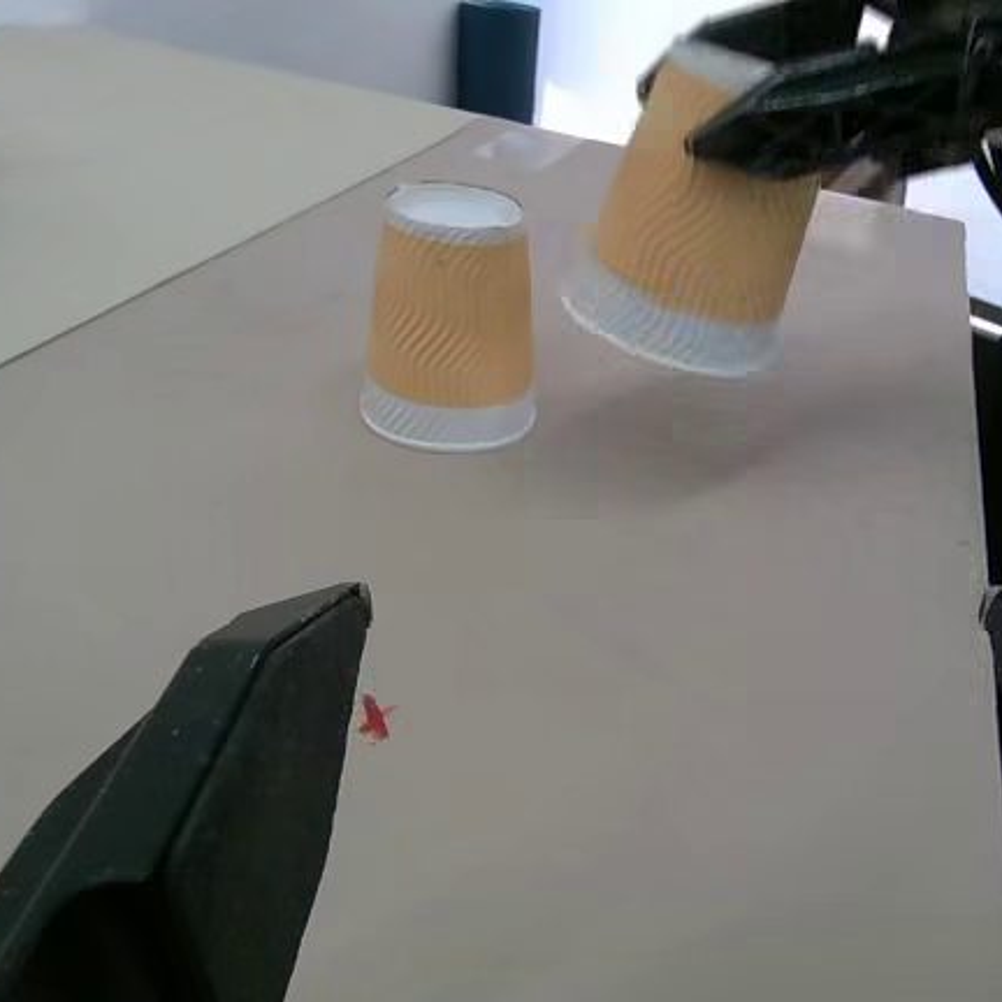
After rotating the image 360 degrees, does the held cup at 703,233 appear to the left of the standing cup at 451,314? No
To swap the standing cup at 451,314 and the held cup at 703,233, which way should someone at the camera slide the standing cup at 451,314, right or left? Right
